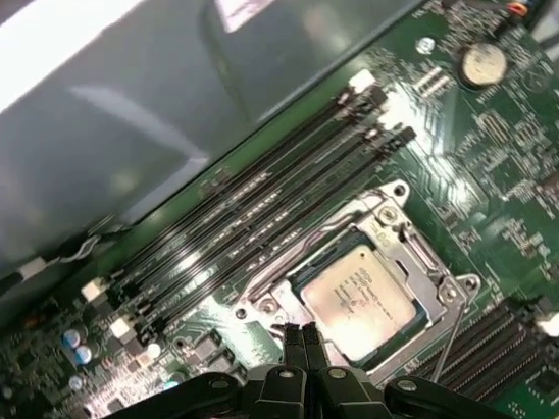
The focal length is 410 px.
For the surface at (132, 272) versus the surface at (48, 106), closer to the camera is the surface at (48, 106).
For the surface at (315, 30) versus the green motherboard at (528, 188), closer to the camera is the surface at (315, 30).
By my estimate, the socket at (264, 305) is 189 mm from the camera.
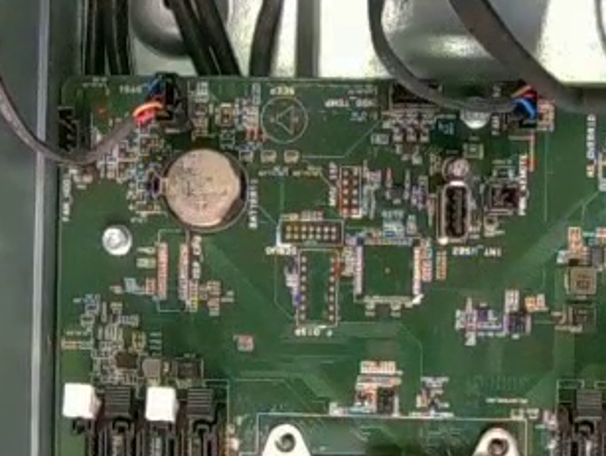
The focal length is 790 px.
By my estimate, the motherboard at (524, 267) is 206 mm from the camera.
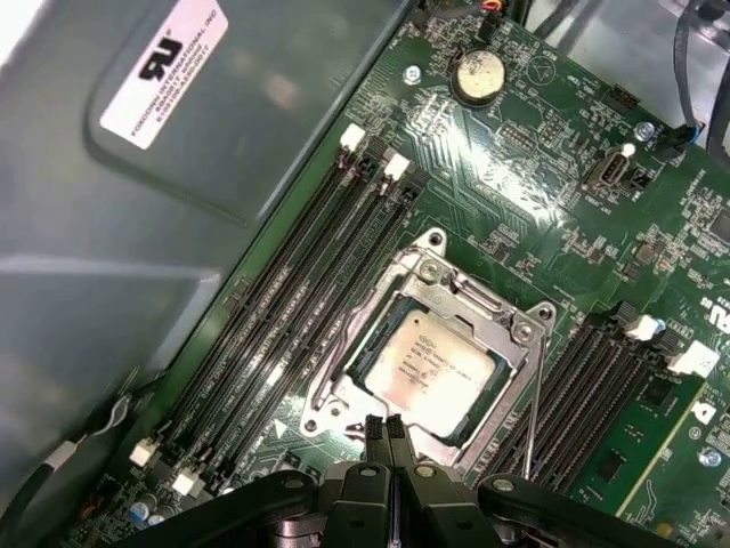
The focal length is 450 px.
By my estimate, the cpu at (439, 371) is 186 mm from the camera.
